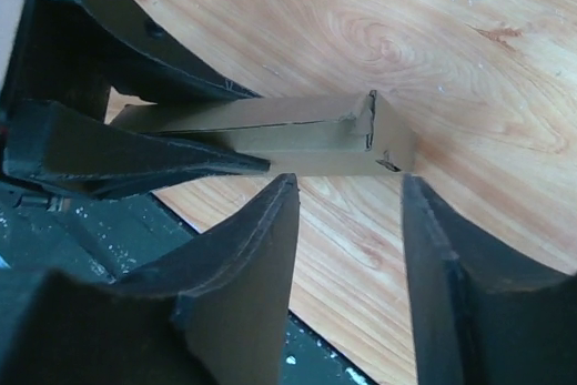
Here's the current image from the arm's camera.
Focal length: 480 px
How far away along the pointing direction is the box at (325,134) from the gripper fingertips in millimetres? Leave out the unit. 41
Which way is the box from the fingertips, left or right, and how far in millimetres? left by 4
